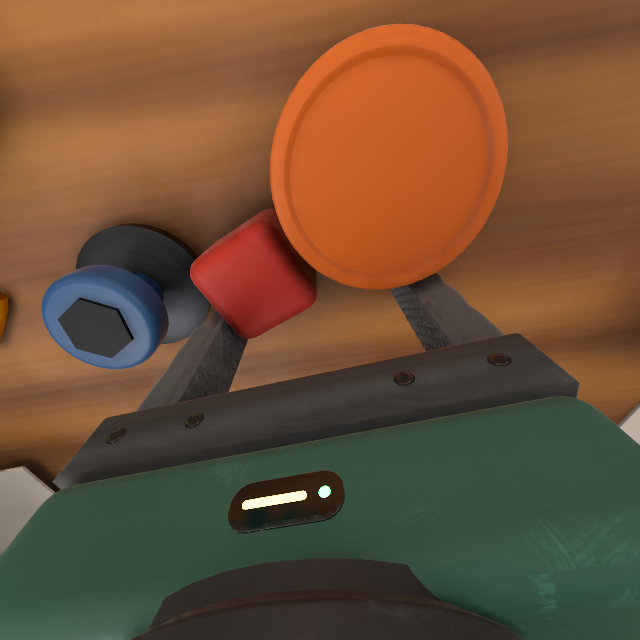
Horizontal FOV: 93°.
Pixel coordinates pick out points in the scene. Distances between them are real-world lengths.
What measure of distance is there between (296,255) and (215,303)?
0.044 m

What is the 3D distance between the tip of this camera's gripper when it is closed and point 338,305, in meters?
0.020

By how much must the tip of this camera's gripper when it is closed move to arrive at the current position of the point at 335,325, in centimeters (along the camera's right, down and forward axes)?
(1.2, 1.9, 1.9)

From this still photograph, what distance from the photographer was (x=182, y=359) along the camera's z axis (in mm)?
125

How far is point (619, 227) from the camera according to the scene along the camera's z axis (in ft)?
0.586

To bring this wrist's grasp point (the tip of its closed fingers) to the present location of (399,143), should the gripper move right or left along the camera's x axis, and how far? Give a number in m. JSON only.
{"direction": "right", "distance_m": 0.029}

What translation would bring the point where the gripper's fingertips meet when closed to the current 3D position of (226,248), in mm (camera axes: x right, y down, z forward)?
(-39, -16, -53)

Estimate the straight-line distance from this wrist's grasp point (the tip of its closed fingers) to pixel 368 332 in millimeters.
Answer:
48

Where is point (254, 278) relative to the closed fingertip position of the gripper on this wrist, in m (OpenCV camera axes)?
(-0.028, -0.003, -0.048)

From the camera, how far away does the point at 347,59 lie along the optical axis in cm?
9.2

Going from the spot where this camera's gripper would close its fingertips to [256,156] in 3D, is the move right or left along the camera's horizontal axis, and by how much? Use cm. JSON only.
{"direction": "left", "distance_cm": 3.1}

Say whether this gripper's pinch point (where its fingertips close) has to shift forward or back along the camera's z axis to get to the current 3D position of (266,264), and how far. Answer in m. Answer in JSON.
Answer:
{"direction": "back", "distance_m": 0.051}

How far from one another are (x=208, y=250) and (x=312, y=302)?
0.054 meters

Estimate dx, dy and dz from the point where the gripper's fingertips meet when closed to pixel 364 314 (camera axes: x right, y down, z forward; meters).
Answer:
(0.031, 0.012, 0.016)

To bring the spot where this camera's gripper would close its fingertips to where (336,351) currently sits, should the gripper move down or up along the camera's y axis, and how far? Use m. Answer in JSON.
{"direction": "down", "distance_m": 0.038}

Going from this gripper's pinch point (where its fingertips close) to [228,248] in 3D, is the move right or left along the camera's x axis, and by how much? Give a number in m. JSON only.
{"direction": "left", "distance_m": 0.038}

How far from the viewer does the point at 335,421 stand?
0.203ft

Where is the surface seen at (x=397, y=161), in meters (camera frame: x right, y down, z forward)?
(0.027, -0.056, 0.107)

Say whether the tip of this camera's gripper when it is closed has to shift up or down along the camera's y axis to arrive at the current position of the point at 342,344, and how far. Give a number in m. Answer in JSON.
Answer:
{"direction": "down", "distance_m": 0.033}

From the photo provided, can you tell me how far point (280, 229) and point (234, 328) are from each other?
0.174ft
